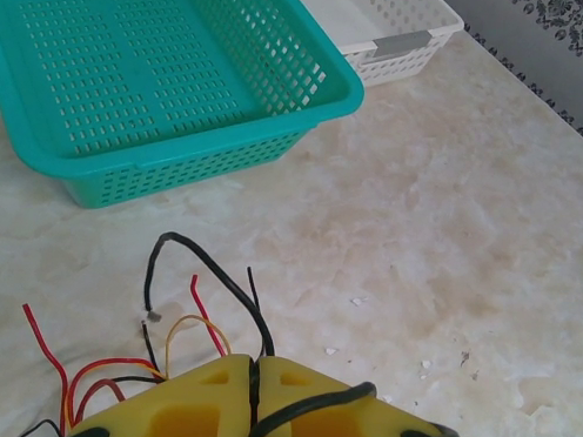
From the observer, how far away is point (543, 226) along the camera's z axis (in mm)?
515

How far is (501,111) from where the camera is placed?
60.7 cm

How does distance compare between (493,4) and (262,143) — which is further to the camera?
(493,4)

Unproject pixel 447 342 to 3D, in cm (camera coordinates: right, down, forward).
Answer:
(13.0, 10.4, 40.1)

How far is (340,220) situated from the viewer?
433mm

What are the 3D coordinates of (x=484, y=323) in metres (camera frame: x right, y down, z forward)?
(0.170, 0.093, 0.423)

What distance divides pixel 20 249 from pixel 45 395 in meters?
0.109

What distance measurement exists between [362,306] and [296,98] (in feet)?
0.631

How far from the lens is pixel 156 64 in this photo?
1.508 feet

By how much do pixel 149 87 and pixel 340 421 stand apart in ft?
1.399

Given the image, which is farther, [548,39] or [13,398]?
[548,39]

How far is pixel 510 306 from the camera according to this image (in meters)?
0.443

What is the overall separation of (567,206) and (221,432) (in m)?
0.579

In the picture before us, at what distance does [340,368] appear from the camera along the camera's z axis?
1.176ft

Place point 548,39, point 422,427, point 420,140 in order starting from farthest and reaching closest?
point 548,39
point 420,140
point 422,427

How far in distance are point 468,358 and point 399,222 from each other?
0.439 ft

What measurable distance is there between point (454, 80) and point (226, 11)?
311 millimetres

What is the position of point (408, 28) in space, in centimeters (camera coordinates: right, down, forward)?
(14.6, -23.8, 58.9)

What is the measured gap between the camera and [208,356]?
0.331 m

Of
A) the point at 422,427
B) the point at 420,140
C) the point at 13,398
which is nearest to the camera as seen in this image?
the point at 422,427

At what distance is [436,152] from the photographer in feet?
1.727

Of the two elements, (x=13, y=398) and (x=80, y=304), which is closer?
(x=13, y=398)

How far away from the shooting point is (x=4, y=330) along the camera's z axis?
0.295 metres
